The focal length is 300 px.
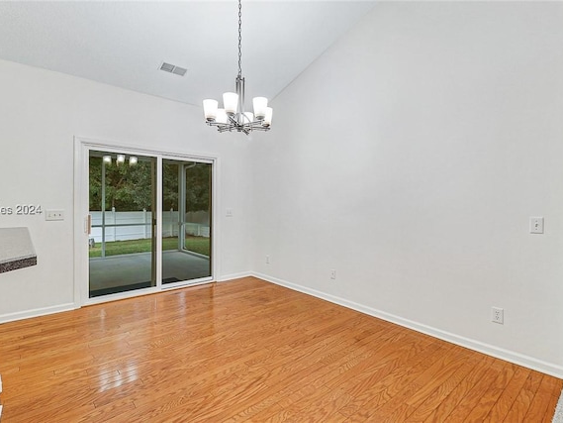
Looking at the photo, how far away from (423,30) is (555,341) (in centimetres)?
310

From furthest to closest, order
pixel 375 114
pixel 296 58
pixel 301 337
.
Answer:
pixel 296 58
pixel 375 114
pixel 301 337

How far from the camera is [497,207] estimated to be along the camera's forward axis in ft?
8.81

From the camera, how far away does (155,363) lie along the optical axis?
2.54 meters

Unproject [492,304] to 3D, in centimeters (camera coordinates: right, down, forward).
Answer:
(189, 83, 272)

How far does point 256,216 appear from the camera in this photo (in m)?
5.37

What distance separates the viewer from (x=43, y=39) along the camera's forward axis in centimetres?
316

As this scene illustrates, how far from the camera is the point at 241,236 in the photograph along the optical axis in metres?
5.39

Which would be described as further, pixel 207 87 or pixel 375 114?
pixel 207 87

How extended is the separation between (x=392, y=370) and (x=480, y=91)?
2.57 m

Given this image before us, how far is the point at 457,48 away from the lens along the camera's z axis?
2926 millimetres

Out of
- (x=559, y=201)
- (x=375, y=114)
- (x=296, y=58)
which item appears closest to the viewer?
(x=559, y=201)

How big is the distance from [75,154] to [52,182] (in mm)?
431

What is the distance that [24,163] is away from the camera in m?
3.41

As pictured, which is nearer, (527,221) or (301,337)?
(527,221)

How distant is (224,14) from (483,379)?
4260 mm

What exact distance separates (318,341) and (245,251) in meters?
2.74

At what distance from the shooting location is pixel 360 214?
12.4 feet

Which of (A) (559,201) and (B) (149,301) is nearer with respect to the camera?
(A) (559,201)

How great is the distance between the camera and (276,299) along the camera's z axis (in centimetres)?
422

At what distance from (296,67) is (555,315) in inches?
160

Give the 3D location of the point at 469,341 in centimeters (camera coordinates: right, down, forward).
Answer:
(176, 122, 285)

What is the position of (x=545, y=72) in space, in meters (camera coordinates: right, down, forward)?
(2.11, -1.11, 2.43)
